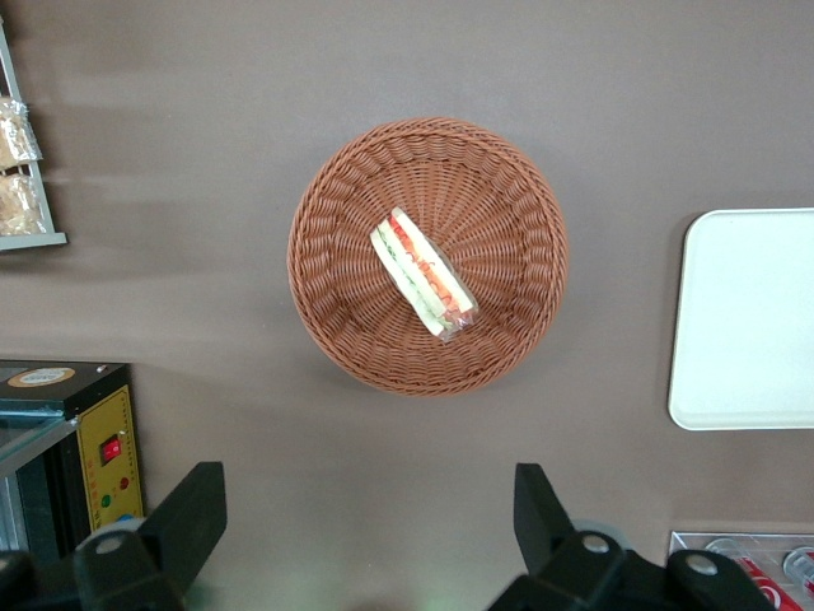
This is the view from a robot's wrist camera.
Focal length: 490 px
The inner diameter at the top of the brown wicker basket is 11 inches.
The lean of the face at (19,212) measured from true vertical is 74°.
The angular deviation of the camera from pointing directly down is 12°.
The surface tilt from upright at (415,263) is 49°.
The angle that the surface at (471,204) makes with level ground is 3°.
